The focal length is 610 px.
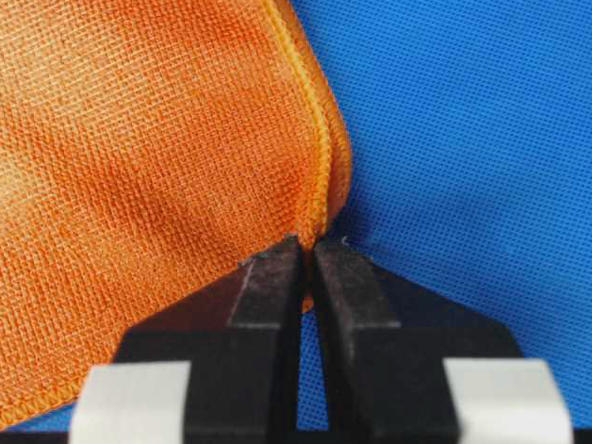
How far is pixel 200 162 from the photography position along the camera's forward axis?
0.183m

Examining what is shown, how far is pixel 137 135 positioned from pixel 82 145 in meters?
0.016

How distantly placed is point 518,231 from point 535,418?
11.8 centimetres

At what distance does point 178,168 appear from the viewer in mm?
182

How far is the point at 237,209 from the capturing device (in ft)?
0.597

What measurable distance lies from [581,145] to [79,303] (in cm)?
15.4

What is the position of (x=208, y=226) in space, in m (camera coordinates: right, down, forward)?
(-0.026, 0.001, 0.181)

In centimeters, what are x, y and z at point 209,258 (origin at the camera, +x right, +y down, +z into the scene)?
(-2.5, 1.1, 18.0)

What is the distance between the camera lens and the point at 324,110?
18.2 cm

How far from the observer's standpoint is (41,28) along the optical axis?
0.607 feet

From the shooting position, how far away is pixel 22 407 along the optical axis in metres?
0.174

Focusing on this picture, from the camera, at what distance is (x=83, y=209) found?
0.589 feet

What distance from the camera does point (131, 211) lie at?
180 mm

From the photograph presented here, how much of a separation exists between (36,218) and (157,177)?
0.122 feet

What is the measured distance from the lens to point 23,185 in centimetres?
17.9

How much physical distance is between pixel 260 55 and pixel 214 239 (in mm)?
58

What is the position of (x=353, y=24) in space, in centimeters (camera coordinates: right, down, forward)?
(1.8, -6.0, 18.9)

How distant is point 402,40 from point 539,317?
0.091m
